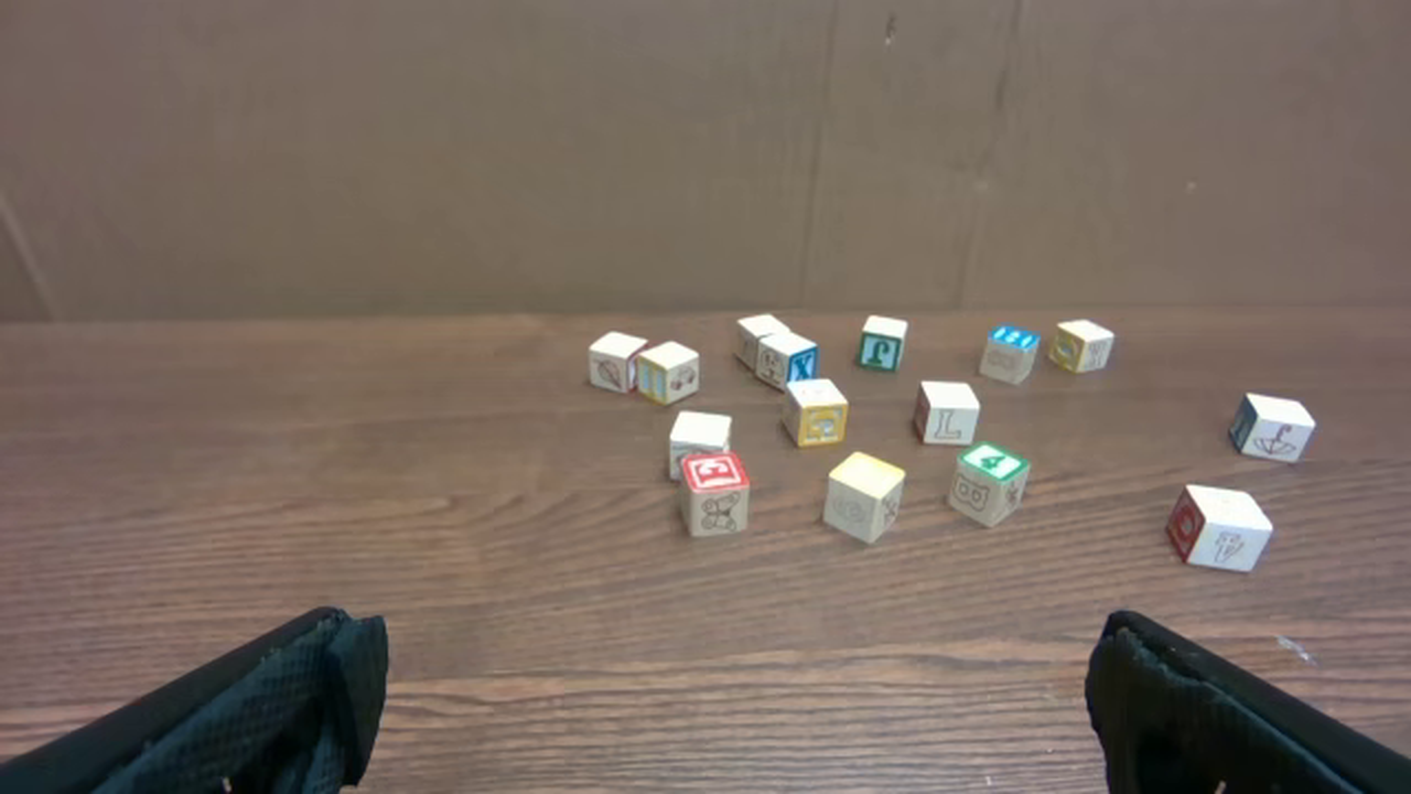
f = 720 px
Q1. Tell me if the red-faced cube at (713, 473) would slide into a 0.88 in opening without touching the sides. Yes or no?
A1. No.

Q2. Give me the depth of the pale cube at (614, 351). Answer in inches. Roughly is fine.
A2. 19

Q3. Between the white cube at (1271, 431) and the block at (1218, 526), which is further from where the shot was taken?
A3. white cube

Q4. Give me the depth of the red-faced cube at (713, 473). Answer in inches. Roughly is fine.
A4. 14

